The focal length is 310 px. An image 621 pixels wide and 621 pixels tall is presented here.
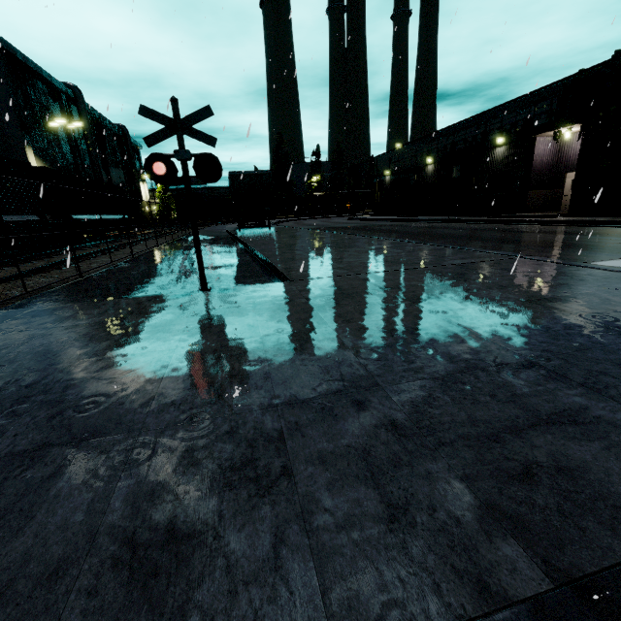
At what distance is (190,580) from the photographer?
107 cm

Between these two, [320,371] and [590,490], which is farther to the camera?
[320,371]

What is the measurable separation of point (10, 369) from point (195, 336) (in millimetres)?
1564

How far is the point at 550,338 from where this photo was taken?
2777 millimetres

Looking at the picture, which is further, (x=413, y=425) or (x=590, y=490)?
(x=413, y=425)

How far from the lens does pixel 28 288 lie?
6281 millimetres

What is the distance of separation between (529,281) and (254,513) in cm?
508

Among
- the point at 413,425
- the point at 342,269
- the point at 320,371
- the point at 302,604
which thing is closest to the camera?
the point at 302,604

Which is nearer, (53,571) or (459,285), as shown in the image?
(53,571)

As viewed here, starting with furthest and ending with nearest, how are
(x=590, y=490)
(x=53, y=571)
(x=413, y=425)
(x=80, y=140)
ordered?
(x=80, y=140) > (x=413, y=425) > (x=590, y=490) > (x=53, y=571)

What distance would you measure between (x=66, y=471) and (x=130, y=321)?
2597 millimetres

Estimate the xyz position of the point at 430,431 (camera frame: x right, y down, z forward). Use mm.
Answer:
(663, 668, 1718)

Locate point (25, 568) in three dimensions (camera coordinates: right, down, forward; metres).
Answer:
(-1.05, 0.95, 1.14)

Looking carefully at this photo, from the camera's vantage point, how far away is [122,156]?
53.2 metres

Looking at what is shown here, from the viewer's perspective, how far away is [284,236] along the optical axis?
53.8ft

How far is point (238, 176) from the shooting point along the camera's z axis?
19.0m

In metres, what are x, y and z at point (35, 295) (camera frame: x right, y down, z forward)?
(-5.63, -0.31, 6.35)

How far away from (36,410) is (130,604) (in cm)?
170

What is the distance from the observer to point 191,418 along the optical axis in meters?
1.94

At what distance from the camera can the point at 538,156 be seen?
69.3 ft

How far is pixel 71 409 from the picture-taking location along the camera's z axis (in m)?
2.10

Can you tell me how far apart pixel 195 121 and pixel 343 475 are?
5154 millimetres

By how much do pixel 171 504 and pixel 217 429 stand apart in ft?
1.61
